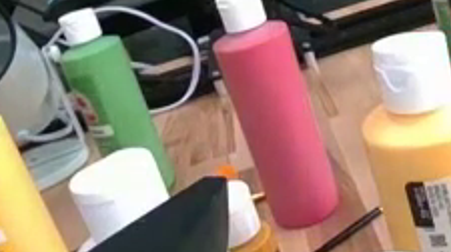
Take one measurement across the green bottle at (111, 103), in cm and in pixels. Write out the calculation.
True size ≈ 4.6 cm
Endpoints: (85, 114), (141, 92)
Apparent size = √((141 − 85)² + (114 − 92)²) = 60 px
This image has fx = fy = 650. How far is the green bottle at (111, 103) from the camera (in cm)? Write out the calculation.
Distance = focal length × true size / apparent size = 650 × 4.6 / 60 = 49.8 cm
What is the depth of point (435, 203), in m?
0.231
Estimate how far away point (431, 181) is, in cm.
22.8
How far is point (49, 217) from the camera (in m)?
0.421
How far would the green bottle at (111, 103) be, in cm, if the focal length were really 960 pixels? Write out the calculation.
Distance = focal length × true size / apparent size = 960 × 4.6 / 60 = 73.6 cm
